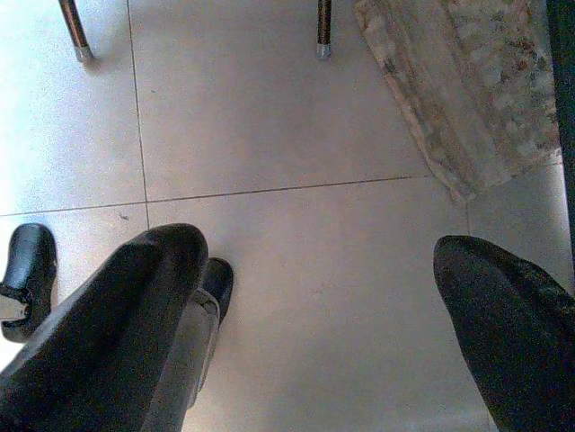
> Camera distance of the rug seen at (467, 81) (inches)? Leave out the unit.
26.2
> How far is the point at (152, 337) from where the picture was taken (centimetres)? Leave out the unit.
7.0
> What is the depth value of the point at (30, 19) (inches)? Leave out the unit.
23.2
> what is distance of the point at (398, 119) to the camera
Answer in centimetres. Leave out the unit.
66.1
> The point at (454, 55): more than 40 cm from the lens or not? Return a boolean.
True
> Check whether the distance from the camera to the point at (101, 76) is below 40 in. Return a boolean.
True
